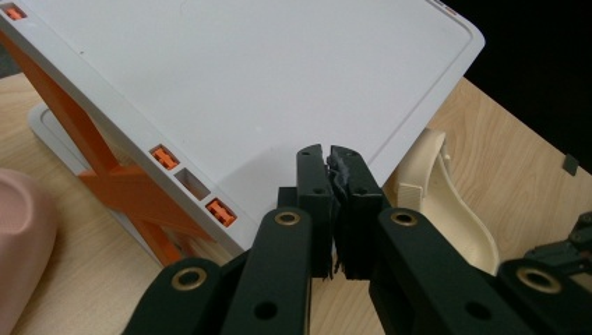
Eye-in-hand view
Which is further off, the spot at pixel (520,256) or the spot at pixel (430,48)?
the spot at pixel (520,256)
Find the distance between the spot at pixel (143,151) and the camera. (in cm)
10 centimeters
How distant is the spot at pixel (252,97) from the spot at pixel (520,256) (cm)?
38 centimeters
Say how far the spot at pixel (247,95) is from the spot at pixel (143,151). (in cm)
5 centimeters
